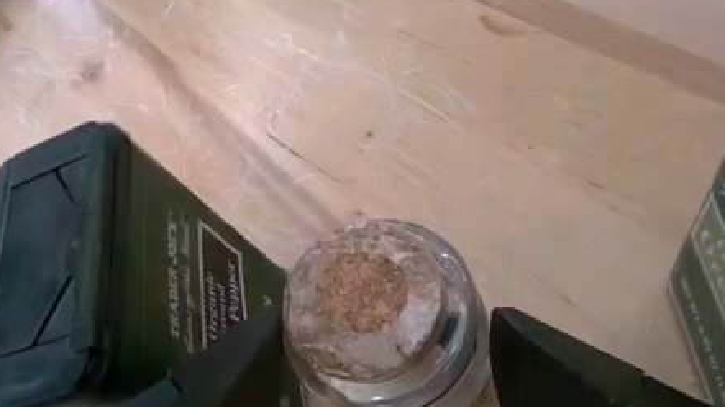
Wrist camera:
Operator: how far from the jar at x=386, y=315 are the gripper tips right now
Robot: approximately 1.7 centimeters
